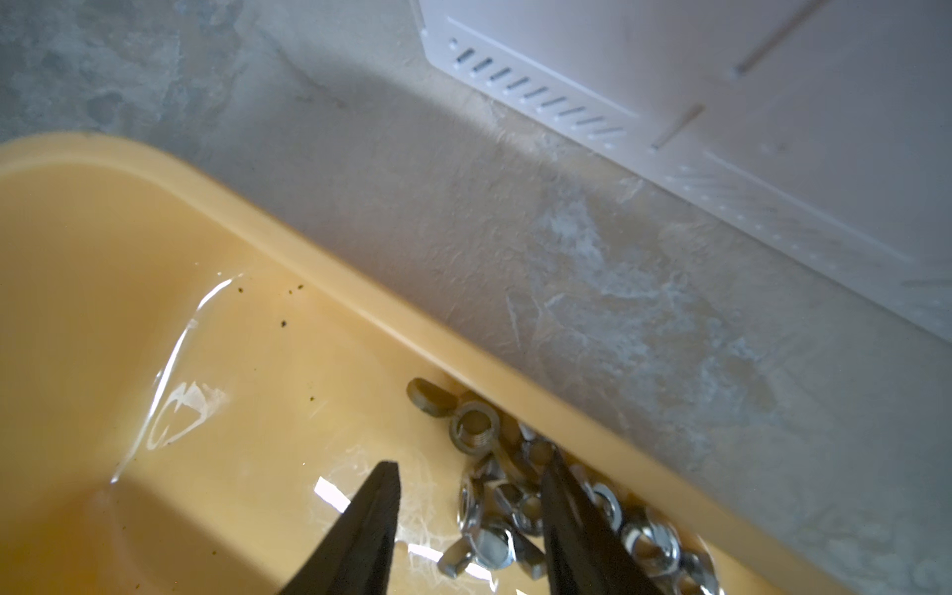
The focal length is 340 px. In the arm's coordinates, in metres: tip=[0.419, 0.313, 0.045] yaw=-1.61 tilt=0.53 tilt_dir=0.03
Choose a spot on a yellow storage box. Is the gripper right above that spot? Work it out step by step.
Yellow storage box: at (129, 247)
Going straight down, the gripper lands at: (474, 459)
Gap right in the image ≈ -0.101 m
Gap up in the image ≈ 0.063 m
Image right, in the arm's axes = (cos(yaw), sin(yaw)) = (cos(-1.61), sin(-1.61)) = (-0.039, -0.999)
Image up, in the arm's axes = (-sin(yaw), cos(yaw)) = (0.999, -0.039)
Move = gap right × image right + gap up × image up = -0.101 × (-0.039, -0.999) + 0.063 × (0.999, -0.039) = (0.067, 0.098) m
Target = tip + move = (0.419, 0.313) + (0.067, 0.098) = (0.486, 0.411) m
Distance to move = √(0.067² + 0.098²) = 0.119 m
Lined up (within 0.02 m)? 0.119 ≥ 0.02, so no
